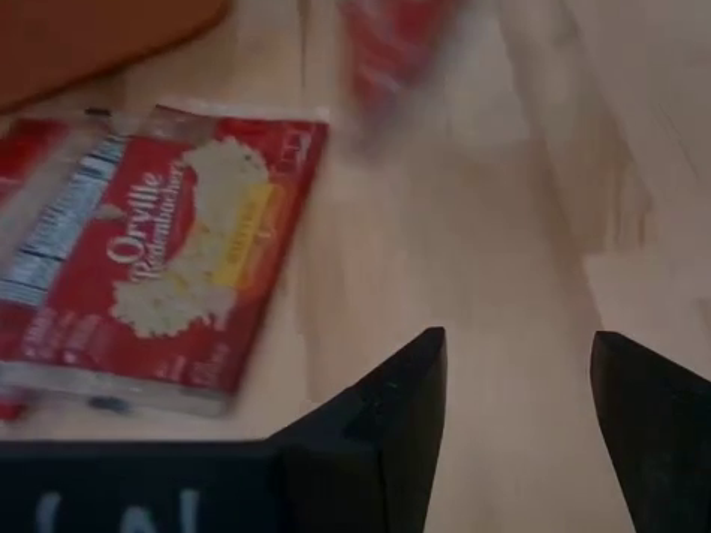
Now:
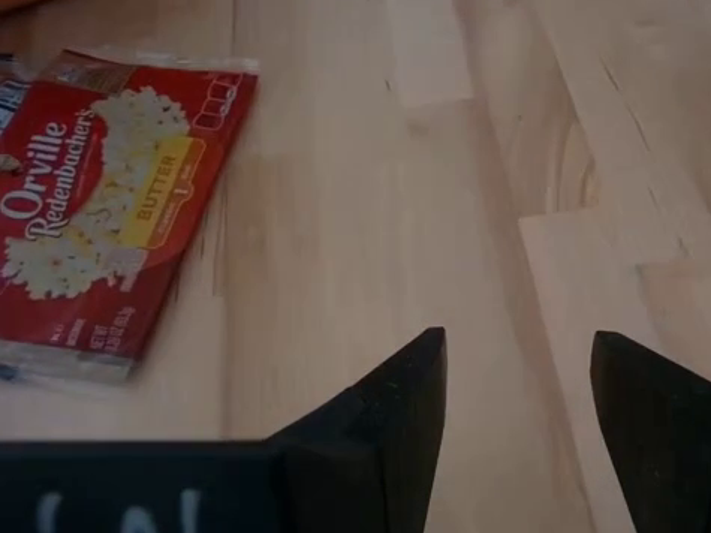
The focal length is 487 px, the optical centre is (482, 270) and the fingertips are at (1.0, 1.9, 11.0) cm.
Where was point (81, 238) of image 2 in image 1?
[178, 280]
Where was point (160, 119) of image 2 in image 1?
[243, 167]
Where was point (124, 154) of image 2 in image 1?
[213, 201]
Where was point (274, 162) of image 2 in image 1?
[347, 205]
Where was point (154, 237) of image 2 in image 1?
[242, 278]
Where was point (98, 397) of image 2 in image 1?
[196, 429]
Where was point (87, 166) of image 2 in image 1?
[181, 213]
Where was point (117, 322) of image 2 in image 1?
[213, 359]
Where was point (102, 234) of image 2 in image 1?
[197, 276]
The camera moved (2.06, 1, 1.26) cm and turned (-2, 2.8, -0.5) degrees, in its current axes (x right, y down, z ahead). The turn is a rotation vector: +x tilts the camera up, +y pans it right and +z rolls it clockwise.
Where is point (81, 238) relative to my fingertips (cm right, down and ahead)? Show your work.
Match in image 1: (178, 280)
Lens distortion: small
Corrected for the turn = (178, 280) rotated by (2, -2.8, 0.5) degrees = (144, 260)
Parallax in x = 144 - 81 = 63 px
Pixels from centre = 144 - 482 = -338 px
Depth = (focal length * move right - pixels from centre * move ahead) / parallax = (487 * 2.06 - (-338) * 1.26) / 63 = (1003.22 - (-425.88)) / 63 = 1429.1 / 63 = 22.7 cm
Right of the camera ~ -19.0 cm
Down from the camera ~ -1.5 cm
From the fingertips = (right, down, depth) - fingertips = (-19.0, -1.5, 22.7) - (1.0, 1.9, 11.0) = (-20.0, -3.4, 11.7) cm
Between the fingers? no
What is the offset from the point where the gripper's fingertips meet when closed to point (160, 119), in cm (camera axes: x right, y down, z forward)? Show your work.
Match in image 1: (243, 167)
Lens distortion: small
Corrected for the turn = (243, 167) rotated by (2, -2.8, 0.5) degrees = (212, 144)
Parallax in x = 212 - 160 = 52 px
Pixels from centre = 212 - 482 = -270 px
Depth = (focal length * move right - pixels from centre * move ahead) / parallax = (487 * 2.06 - (-270) * 1.26) / 52 = (1003.22 - (-340.2)) / 52 = 1343.42 / 52 = 25.8 cm
Right of the camera ~ -17.3 cm
Down from the camera ~ -8.1 cm
From the fingertips = (right, down, depth) - fingertips = (-17.3, -8.1, 25.8) - (1.0, 1.9, 11.0) = (-18.3, -10.0, 14.8) cm
Between the fingers? no
